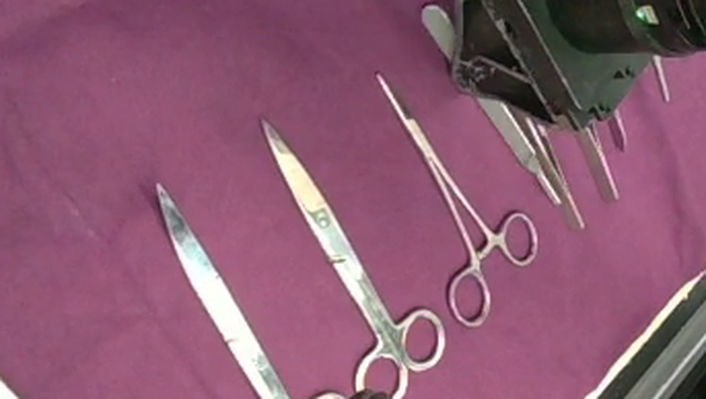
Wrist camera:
pixel (527, 50) to pixel (445, 377) straight line (cm): 16.8
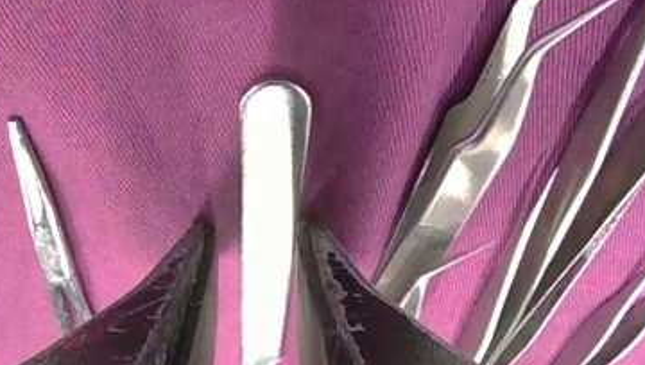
pixel (11, 147) to pixel (74, 288) straight line (cm): 4.3
